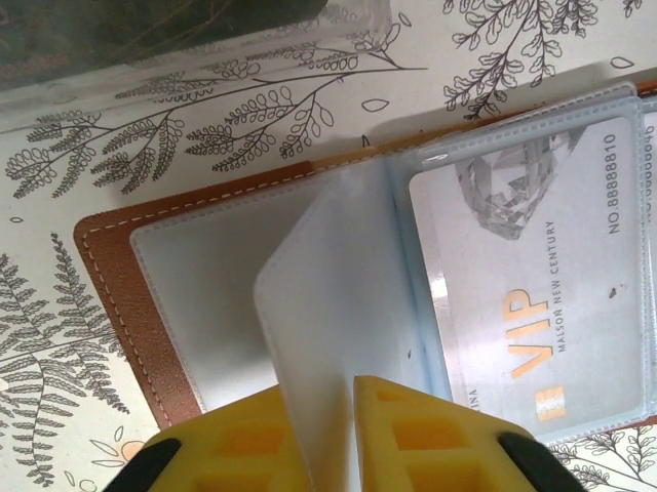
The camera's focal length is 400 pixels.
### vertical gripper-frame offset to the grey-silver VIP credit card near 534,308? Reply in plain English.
1.1 cm up in the tool frame.

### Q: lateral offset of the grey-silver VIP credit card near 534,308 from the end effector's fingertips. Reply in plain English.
Roughly 5.2 cm to the right.

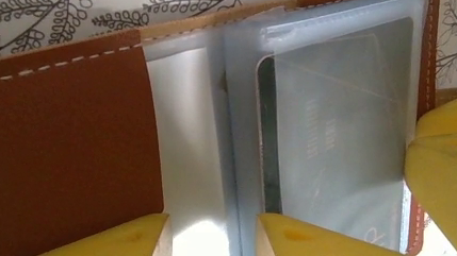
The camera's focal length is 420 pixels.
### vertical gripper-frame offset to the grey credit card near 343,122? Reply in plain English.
1.5 cm up in the tool frame.

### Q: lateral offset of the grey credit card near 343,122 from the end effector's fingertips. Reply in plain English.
Roughly 3.3 cm to the right.

